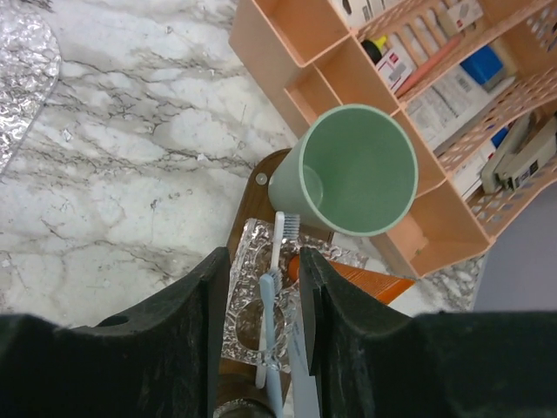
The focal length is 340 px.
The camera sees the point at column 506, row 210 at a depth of 36.3 centimeters.
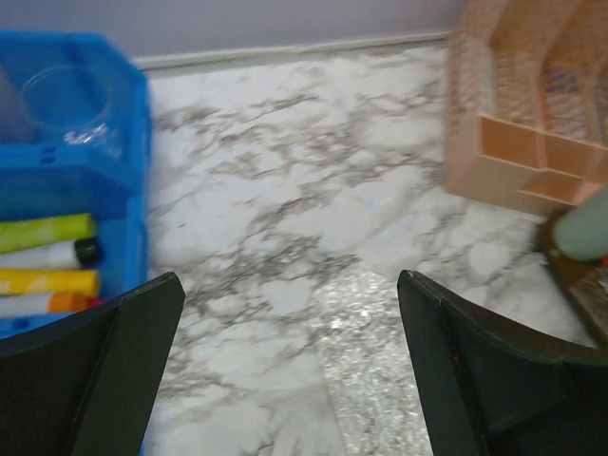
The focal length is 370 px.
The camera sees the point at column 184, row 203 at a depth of 44.4 centimeters.
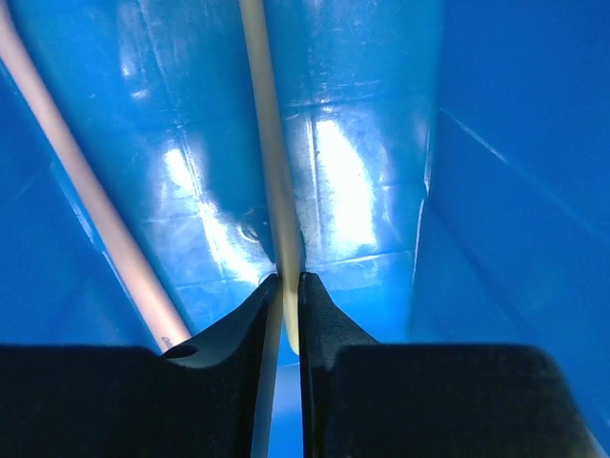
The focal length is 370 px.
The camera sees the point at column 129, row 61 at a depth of 10.5 centimeters.
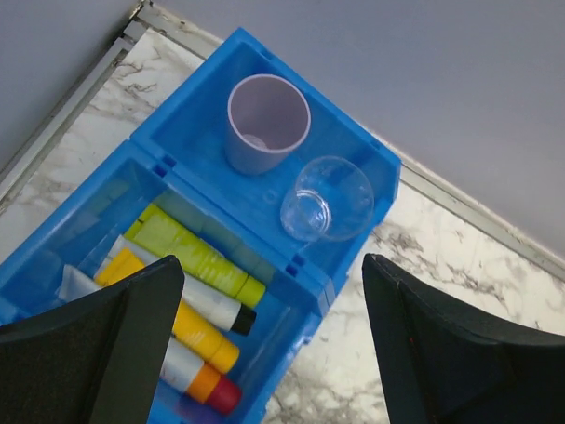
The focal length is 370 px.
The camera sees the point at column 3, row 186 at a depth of 37.4 centimeters.
